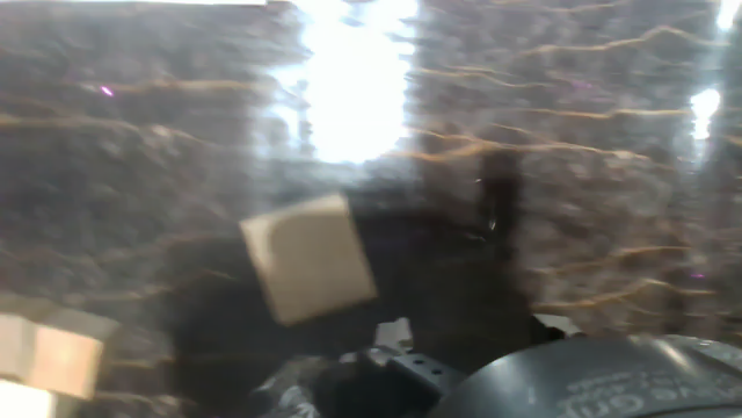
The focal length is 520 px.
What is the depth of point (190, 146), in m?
0.27
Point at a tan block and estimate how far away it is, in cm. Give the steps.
Location: (305, 249)
Edges: (292, 207), (326, 312)
Size in pixels = sqrt((326 - 292)^2 + (312 - 207)^2) = 110 px
True size ≈ 5.9 cm
Distance from the camera = focal length * true size / size in pixels = 520 * 5.9 / 110 = 27.9 cm
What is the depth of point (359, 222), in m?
0.28
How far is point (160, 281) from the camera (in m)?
0.27
